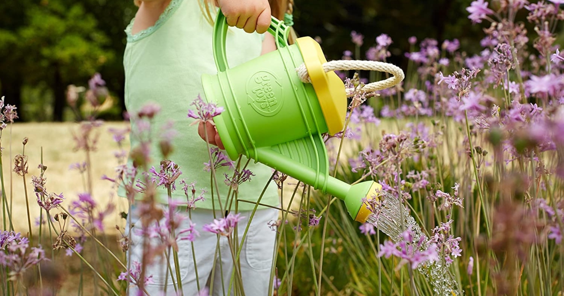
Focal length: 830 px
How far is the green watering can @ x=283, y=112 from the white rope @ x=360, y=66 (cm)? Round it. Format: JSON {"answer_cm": 10}
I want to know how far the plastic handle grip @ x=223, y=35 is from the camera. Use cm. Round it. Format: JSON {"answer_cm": 96}
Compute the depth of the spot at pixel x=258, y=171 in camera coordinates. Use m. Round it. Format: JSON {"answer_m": 1.23}
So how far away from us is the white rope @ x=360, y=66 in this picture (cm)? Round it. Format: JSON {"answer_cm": 89}
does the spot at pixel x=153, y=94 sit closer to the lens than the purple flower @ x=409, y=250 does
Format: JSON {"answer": false}
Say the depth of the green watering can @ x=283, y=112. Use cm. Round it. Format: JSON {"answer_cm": 93}
